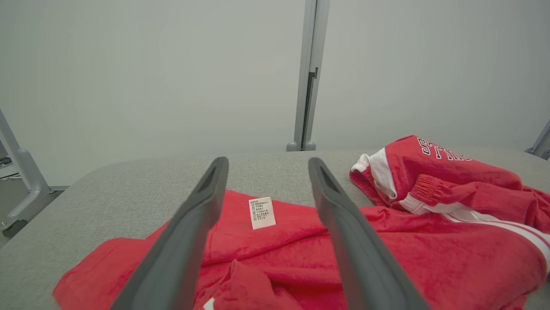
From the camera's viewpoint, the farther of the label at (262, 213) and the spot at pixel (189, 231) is the label at (262, 213).
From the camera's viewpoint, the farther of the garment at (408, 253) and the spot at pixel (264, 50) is the spot at pixel (264, 50).
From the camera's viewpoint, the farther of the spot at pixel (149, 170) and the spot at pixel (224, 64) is the spot at pixel (224, 64).
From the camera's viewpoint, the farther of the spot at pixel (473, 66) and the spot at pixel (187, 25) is the spot at pixel (473, 66).
